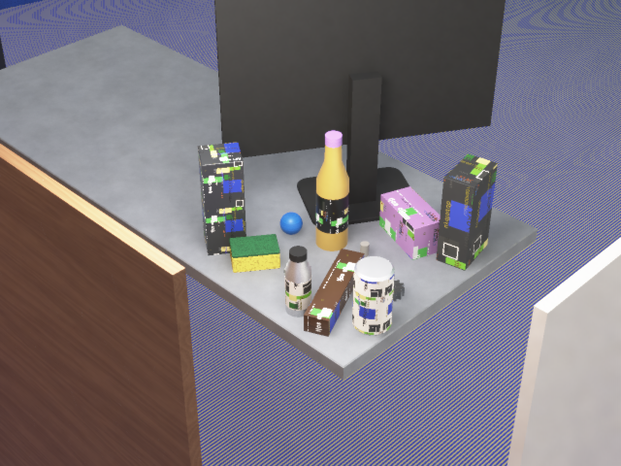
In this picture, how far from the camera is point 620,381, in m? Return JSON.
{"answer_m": 1.61}
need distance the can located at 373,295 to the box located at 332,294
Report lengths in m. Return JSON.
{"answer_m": 0.11}
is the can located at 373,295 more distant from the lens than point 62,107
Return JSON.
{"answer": false}
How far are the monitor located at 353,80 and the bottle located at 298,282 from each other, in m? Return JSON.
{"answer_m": 0.40}
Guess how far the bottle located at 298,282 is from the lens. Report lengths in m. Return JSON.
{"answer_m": 1.72}
